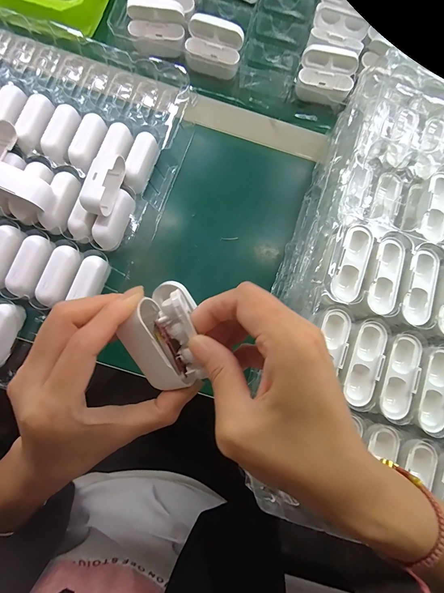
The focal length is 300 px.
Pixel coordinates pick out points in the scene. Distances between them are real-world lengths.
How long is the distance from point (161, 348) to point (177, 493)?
0.908ft

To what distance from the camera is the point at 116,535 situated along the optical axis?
32.1cm

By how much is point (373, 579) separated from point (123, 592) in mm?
1036

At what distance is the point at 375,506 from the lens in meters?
0.135

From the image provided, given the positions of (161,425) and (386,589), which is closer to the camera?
(161,425)

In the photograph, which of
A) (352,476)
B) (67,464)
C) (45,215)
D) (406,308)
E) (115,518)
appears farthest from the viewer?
(115,518)

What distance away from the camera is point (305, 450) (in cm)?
13.1

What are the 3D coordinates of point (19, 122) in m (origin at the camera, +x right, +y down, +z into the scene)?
(-0.214, -0.184, 0.315)

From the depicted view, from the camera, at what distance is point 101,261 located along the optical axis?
0.302 meters

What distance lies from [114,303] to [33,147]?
259 millimetres

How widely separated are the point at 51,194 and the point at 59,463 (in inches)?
9.65

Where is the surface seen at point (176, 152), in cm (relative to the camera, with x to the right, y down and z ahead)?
(-5.1, -16.2, 33.6)

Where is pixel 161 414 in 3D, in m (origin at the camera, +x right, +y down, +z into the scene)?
(-0.040, 0.076, 0.194)

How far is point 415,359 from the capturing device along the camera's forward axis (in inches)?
9.32

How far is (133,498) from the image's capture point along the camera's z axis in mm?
344

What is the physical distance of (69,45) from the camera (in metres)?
0.351

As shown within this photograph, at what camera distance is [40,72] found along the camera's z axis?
35.4cm

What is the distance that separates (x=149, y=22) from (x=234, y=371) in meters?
0.422

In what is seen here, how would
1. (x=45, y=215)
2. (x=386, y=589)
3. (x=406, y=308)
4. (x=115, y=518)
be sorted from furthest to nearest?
(x=386, y=589)
(x=115, y=518)
(x=45, y=215)
(x=406, y=308)

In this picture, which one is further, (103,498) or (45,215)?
(103,498)

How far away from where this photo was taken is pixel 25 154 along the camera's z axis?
1.041 ft

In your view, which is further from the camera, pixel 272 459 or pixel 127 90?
pixel 127 90

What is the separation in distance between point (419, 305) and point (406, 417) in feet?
0.297
